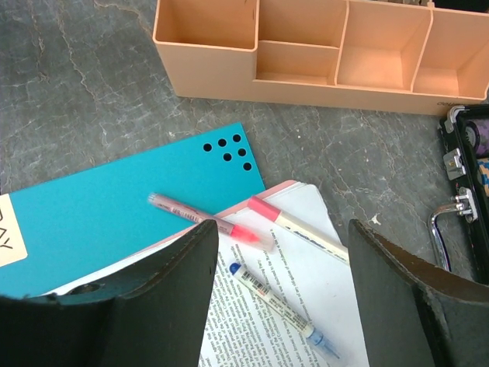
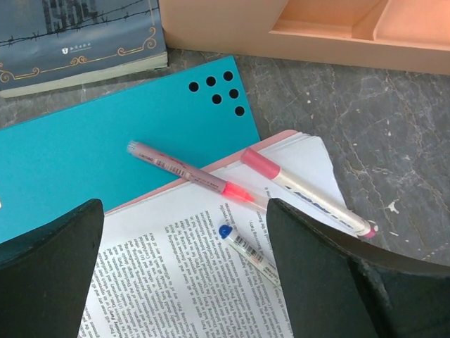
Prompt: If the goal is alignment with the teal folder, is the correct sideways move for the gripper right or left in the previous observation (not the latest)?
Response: left

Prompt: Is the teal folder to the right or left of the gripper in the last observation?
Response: left

